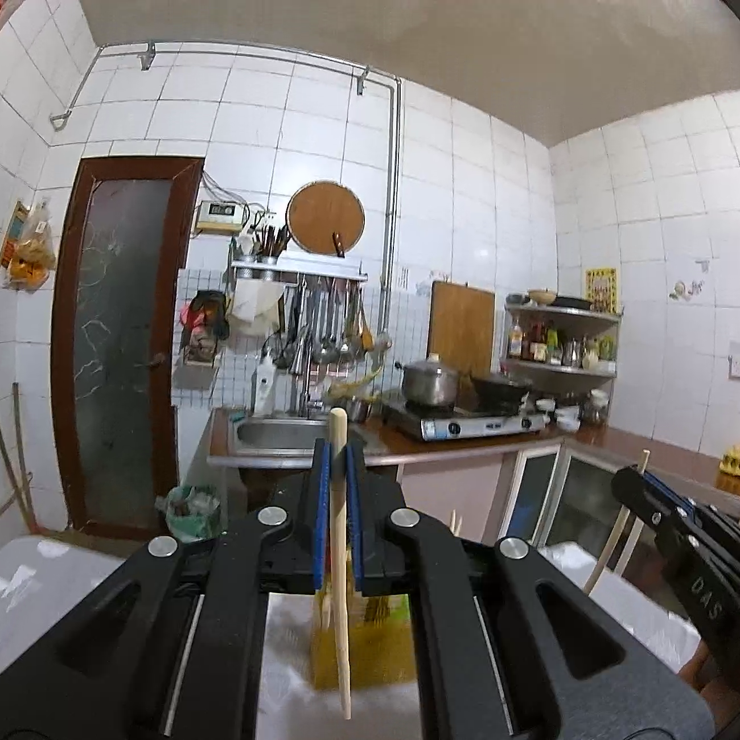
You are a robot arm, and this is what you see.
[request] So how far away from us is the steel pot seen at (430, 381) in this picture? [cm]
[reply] About 134.4 centimetres
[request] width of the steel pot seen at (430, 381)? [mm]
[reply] About 234 millimetres
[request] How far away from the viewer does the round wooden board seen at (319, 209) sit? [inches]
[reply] About 59.1 inches
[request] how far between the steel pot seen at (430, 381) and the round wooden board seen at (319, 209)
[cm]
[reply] About 90.6 centimetres
